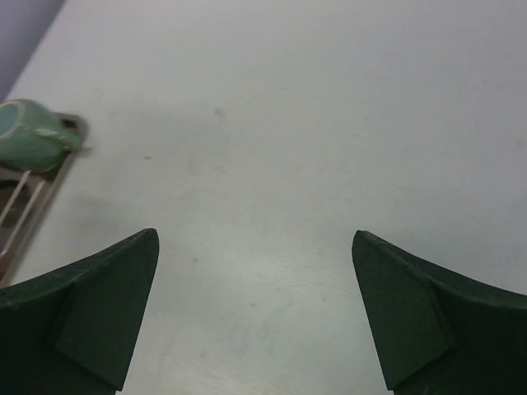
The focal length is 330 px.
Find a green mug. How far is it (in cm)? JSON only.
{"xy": [35, 140], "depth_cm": 48.0}
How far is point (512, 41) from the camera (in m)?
0.406
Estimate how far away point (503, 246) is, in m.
0.325
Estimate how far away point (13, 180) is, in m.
0.548
